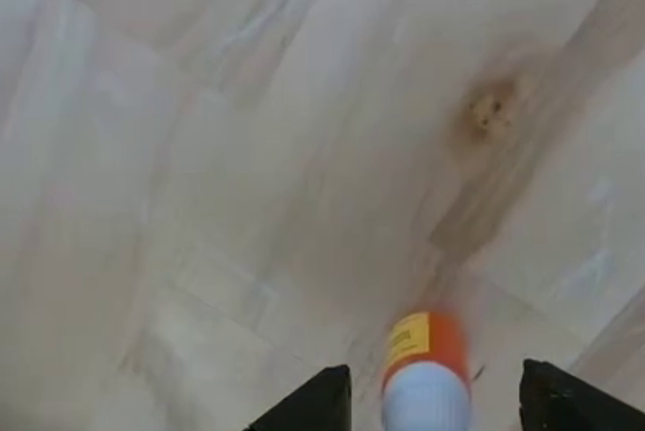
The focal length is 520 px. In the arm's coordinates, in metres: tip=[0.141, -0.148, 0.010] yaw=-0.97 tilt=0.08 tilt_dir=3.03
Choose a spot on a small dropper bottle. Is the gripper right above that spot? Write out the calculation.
Small dropper bottle: pixel (426, 399)
Going straight down, the gripper lands at: (431, 375)
Offset right in the image ≈ 0.000 m
Offset up in the image ≈ 0.001 m
Image right, in the arm's axes = (cos(yaw), sin(yaw)) = (cos(-0.97), sin(-0.97)) = (0.565, -0.825)
Image up, in the arm's axes = (-sin(yaw), cos(yaw)) = (0.825, 0.565)
Move = offset right × image right + offset up × image up = 0.000 × (0.565, -0.825) + 0.001 × (0.825, 0.565) = (0.001, 0.001) m
Target = tip + move = (0.141, -0.148) + (0.001, 0.001) = (0.142, -0.147) m
Length of the move = √(0.001² + 0.001²) = 0.001 m
Lined up (within 0.02 m)? 0.001 < 0.02, so yes
